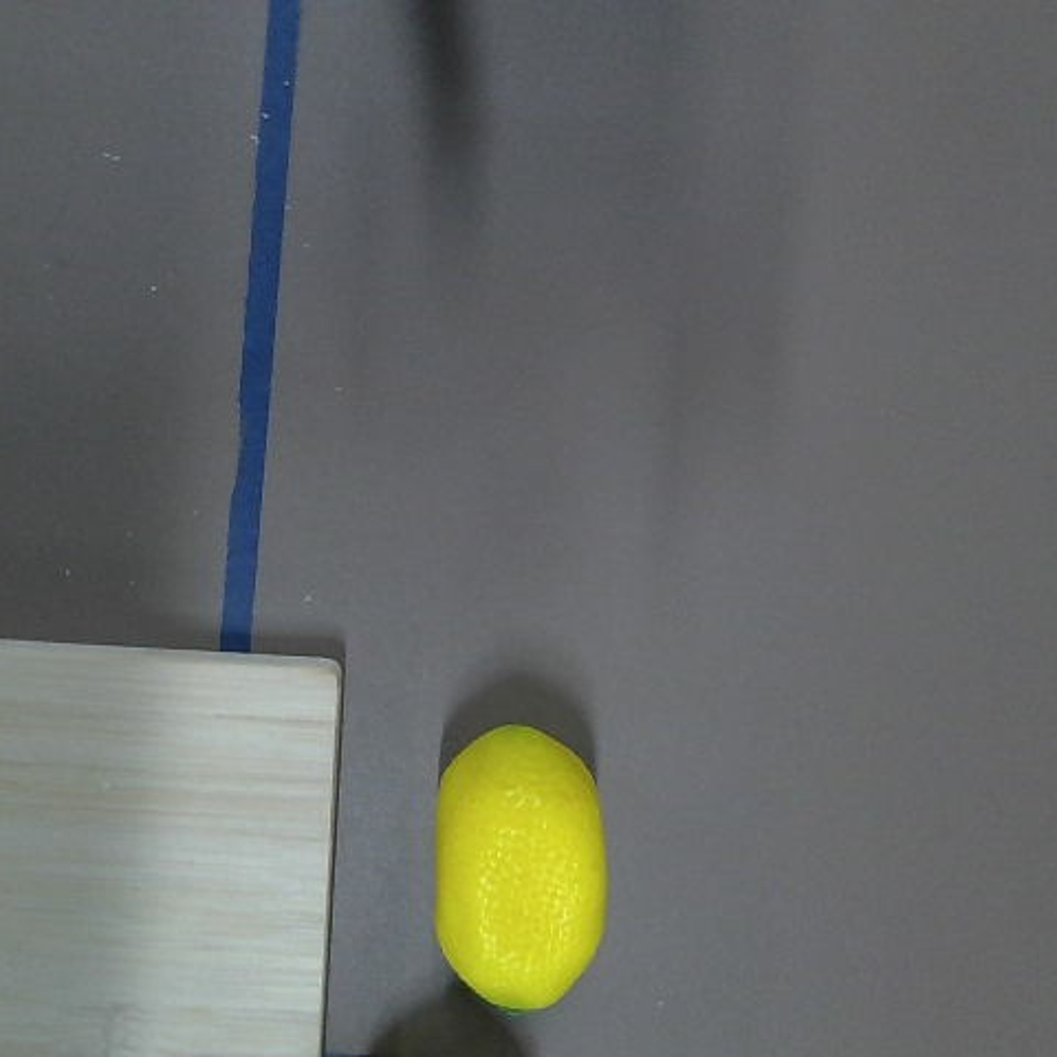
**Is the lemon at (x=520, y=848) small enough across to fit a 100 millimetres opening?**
yes

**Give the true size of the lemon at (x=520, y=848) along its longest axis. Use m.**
0.083 metres

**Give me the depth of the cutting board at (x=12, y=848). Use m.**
0.320 metres

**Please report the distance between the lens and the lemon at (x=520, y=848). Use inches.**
11.6 inches

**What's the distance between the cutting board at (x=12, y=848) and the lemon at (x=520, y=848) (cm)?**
16.0 centimetres

